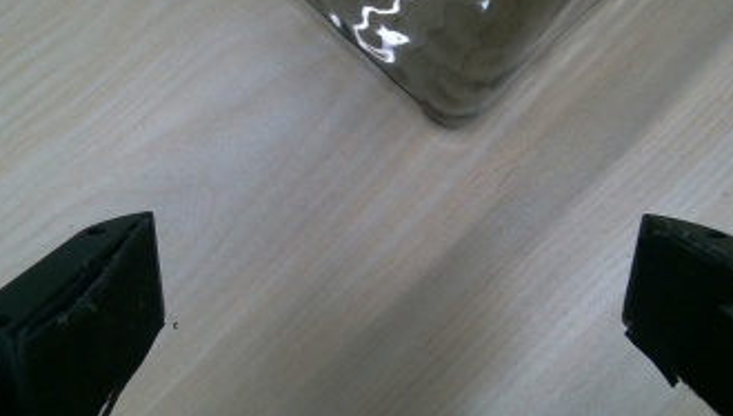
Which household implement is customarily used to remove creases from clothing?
A clothes iron.
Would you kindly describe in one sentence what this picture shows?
The picture shows a light wood-grain surface seen from above, with a dark gripper finger on either side and part of a glossy, greyish-brown object with a rippled surface at the top edge.
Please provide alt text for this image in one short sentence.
Two black gripper fingers above a pale wood-grain surface, with the corner of a shiny object at the top.
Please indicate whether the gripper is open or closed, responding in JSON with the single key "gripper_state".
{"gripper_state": "open"}
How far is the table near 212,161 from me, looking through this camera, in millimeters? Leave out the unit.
145
